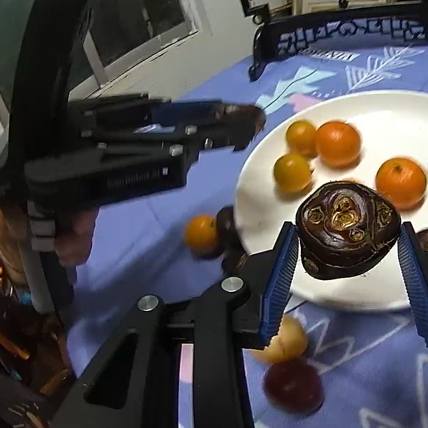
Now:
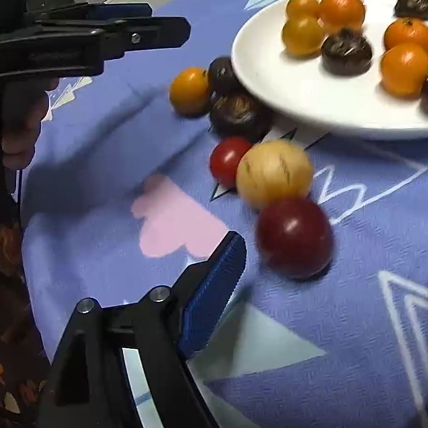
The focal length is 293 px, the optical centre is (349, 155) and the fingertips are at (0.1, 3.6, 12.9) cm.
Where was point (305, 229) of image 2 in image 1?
[299, 388]
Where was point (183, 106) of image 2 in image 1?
[197, 248]
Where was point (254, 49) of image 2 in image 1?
[256, 189]
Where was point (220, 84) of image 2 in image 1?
[226, 236]
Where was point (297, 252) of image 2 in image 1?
[294, 400]
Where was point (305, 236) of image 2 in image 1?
[299, 393]
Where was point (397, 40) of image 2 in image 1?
[387, 186]
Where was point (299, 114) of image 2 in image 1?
[297, 293]
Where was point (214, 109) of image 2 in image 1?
[223, 256]
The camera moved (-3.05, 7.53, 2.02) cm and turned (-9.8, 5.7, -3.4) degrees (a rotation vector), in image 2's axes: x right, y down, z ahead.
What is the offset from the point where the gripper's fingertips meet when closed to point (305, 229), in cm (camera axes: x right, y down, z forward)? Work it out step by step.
In image 1: (299, 388)
Lens distortion: too large to triangulate
Depth ≈ 11.7 cm
Right of the camera = (x - centre x) * depth / focal length = (305 - 349) * 11.7 / 293 = -1.8 cm
Down from the camera = (y - centre y) * depth / focal length = (229 - 155) * 11.7 / 293 = 3.0 cm
From the fingertips = (right, down, depth) - fingertips = (-1.8, 3.0, 11.7) - (0.1, 3.6, 12.9) = (-1.9, -0.6, -1.2) cm
Between the fingers? yes
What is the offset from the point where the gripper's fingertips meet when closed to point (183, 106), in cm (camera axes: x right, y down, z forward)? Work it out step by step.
In image 1: (197, 248)
Lens distortion: too large to triangulate
Depth ≈ 20.1 cm
Right of the camera ≈ -13.0 cm
Down from the camera ≈ -3.9 cm
From the fingertips = (right, down, depth) - fingertips = (-13.0, -3.9, 20.1) - (0.1, 3.6, 12.9) = (-13.1, -7.5, 7.2) cm
Between the fingers? no
